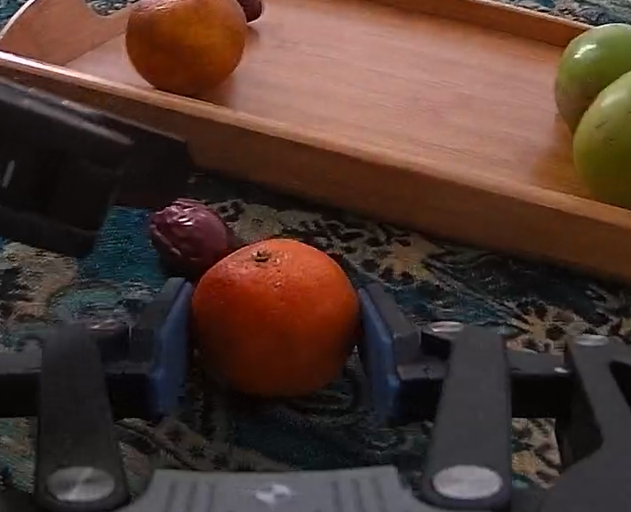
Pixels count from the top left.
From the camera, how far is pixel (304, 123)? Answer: 27.2 cm
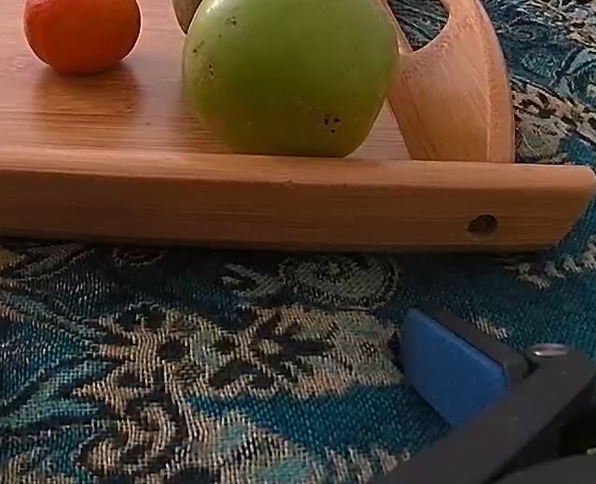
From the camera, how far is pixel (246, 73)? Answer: 17.0 cm
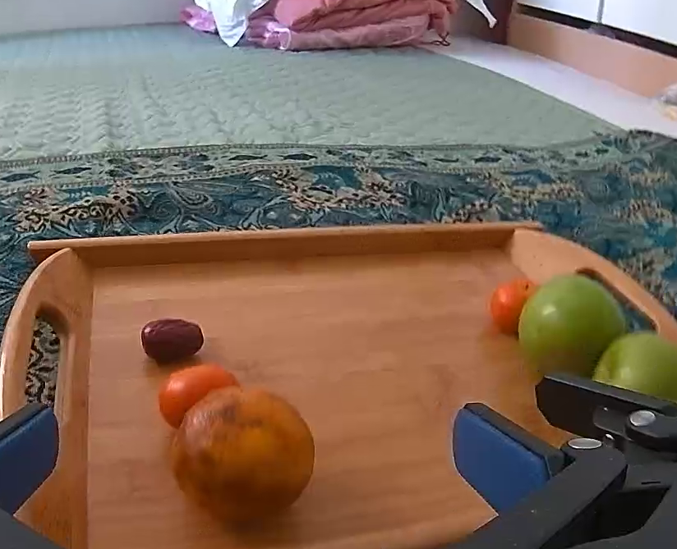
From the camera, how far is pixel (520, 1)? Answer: 165.9 cm
